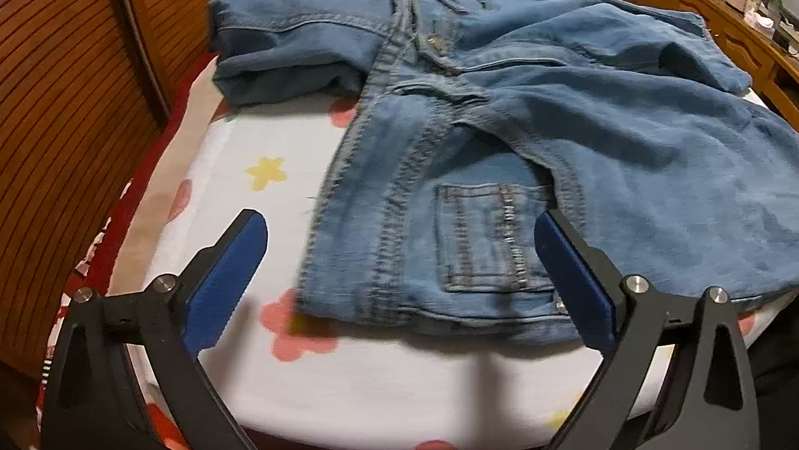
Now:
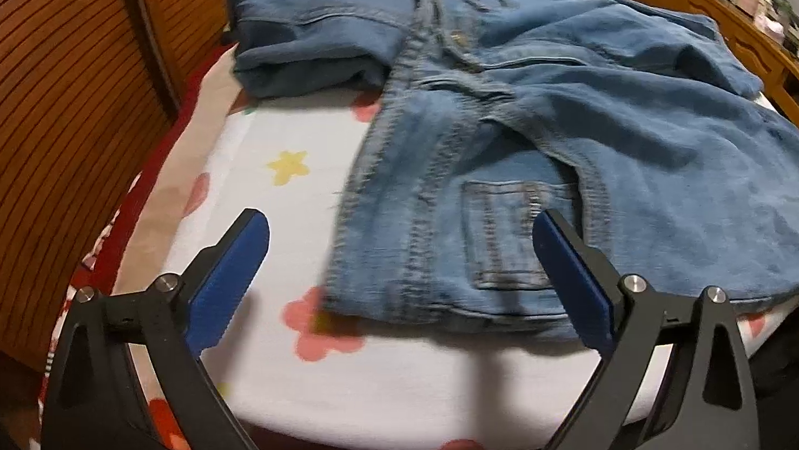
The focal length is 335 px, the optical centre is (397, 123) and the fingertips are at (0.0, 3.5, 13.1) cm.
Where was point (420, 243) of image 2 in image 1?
[390, 247]
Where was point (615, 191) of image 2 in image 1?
[592, 193]
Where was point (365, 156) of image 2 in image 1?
[338, 162]
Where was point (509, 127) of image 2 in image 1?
[482, 130]
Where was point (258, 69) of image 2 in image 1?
[239, 77]
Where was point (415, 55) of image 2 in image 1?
[391, 60]
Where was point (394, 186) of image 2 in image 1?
[363, 191]
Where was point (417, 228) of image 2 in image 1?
[387, 231]
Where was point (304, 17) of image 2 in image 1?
[283, 24]
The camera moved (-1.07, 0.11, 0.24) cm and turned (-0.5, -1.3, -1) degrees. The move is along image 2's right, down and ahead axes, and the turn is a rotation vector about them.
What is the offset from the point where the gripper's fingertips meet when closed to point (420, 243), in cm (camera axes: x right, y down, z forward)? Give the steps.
Match in image 1: (390, 247)
Lens distortion: small
With the camera's turn undone = (390, 247) rotated by (0.5, 1.3, 1) degrees = (395, 244)
Shift in x = 395 - 420 = -25 px
Pixels from centre = 395 - 397 = -2 px
Depth = (focal length × move right - pixels from centre × move ahead) / shift = (335 × (-1.07) - (-2) × 0.24) / (-25) = (-358.45 - (-0.48)) / (-25) = -357.97 / (-25) = 14.3 cm
Right of the camera ≈ 1.0 cm
Down from the camera ≈ 5.4 cm
From the fingertips = (right, down, depth) - fingertips = (1.0, 5.4, 14.3) - (0.0, 3.5, 13.1) = (1.0, 1.9, 1.2) cm
Between the fingers? no
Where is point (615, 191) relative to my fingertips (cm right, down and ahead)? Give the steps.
Match in image 1: (592, 193)
Lens distortion: too large to triangulate
Depth by eye ≈ 15.1 cm
Right of the camera ≈ 11.8 cm
Down from the camera ≈ 3.7 cm
From the fingertips = (right, down, depth) - fingertips = (11.8, 3.7, 15.1) - (0.0, 3.5, 13.1) = (11.8, 0.2, 2.0) cm
Between the fingers? no
